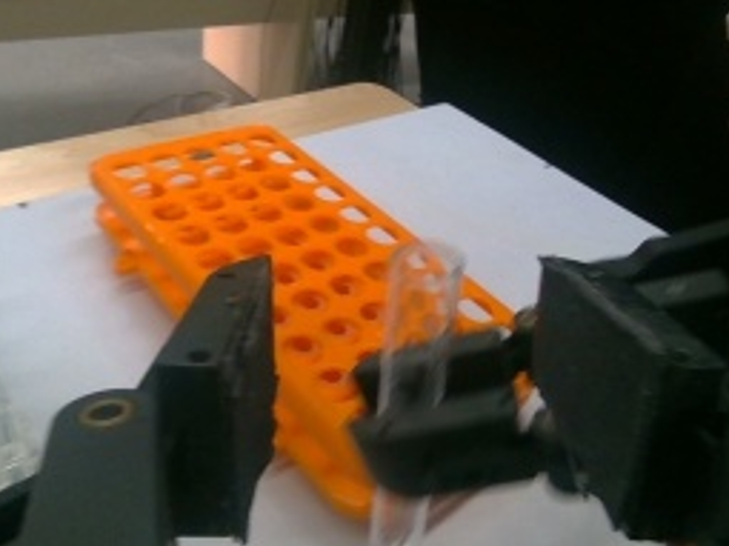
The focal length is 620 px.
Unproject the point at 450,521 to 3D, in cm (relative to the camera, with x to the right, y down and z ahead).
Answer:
(3.7, 10.7, 26.3)

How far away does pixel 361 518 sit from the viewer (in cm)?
25.6

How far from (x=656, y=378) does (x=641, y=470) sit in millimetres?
12

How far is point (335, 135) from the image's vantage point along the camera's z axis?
523mm

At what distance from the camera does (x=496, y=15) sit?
129.7cm

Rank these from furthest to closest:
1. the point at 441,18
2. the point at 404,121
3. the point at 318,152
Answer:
1. the point at 441,18
2. the point at 404,121
3. the point at 318,152

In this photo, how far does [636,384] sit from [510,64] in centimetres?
132.1

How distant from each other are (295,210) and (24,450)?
206mm

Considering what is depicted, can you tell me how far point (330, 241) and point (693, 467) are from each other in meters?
0.253

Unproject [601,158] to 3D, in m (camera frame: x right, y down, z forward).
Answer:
(0.436, -0.210, 1.165)

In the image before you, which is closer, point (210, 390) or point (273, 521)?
point (210, 390)

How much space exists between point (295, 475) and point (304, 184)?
0.167m

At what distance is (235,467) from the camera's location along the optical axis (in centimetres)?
7.6

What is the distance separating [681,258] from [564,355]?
0.082 m

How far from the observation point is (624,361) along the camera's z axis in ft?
0.270

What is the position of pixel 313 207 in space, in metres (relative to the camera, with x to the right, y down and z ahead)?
(-0.029, -0.037, 0.347)

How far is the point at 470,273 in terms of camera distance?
1.333ft

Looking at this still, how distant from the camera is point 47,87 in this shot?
6.370ft

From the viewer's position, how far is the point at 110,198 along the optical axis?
0.324 m

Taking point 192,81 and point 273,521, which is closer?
point 273,521

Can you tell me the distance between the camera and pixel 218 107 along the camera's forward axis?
6.581 feet

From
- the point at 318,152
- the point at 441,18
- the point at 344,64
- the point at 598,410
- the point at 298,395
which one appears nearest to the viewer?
the point at 598,410
